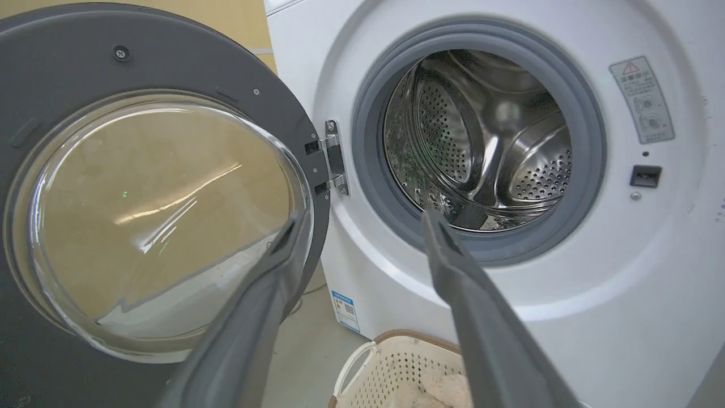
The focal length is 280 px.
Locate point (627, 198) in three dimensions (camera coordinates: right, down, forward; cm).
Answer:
(27.4, -0.5, 27.4)

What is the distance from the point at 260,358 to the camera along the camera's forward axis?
0.219 feet

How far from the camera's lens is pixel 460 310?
0.075 meters

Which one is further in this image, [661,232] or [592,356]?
[592,356]

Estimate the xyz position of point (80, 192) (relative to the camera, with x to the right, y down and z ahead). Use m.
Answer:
(-0.327, -0.012, 0.307)

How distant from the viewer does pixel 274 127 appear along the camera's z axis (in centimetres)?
41.8

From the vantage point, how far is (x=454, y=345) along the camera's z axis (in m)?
0.481

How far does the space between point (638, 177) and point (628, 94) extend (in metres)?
0.081

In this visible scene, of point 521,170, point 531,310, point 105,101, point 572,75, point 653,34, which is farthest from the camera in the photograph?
point 521,170

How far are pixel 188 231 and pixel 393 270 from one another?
1.133ft

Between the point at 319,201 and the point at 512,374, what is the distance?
45.2 centimetres

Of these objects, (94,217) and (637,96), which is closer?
(637,96)

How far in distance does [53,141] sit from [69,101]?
48 mm

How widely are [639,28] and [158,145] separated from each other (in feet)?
1.682

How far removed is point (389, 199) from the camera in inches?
19.82

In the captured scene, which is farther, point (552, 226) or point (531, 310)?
point (531, 310)

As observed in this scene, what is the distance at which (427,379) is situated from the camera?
45.6 cm

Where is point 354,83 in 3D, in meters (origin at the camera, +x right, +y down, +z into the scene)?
(-0.011, -0.185, 0.425)

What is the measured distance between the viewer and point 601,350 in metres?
0.332

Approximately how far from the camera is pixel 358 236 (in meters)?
0.547

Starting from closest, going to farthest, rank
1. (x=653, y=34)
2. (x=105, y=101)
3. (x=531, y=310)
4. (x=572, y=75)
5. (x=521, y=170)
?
1. (x=653, y=34)
2. (x=572, y=75)
3. (x=105, y=101)
4. (x=531, y=310)
5. (x=521, y=170)

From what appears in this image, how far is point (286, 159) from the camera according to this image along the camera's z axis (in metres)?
0.440

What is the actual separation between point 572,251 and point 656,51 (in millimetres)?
216
